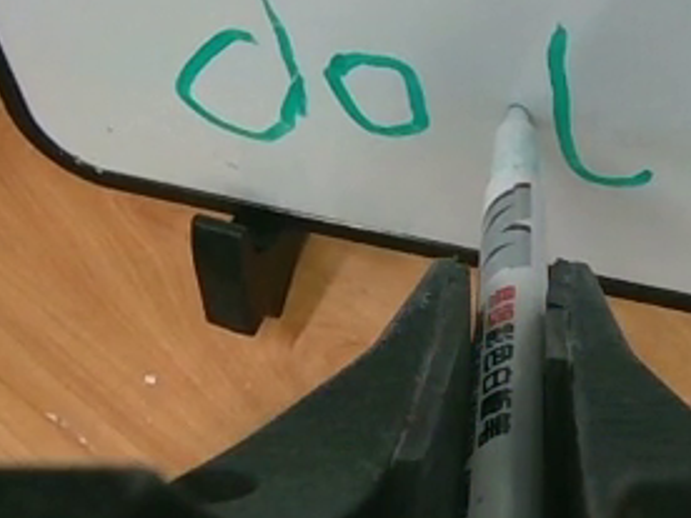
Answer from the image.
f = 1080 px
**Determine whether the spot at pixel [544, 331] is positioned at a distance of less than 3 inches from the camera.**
no

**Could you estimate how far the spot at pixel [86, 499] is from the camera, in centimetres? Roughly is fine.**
4 centimetres

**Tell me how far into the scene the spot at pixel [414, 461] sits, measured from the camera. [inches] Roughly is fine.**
3 inches

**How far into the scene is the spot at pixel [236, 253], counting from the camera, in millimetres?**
245 millimetres

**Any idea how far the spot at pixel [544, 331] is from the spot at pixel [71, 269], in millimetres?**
198 millimetres

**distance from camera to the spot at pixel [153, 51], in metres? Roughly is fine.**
0.23 metres

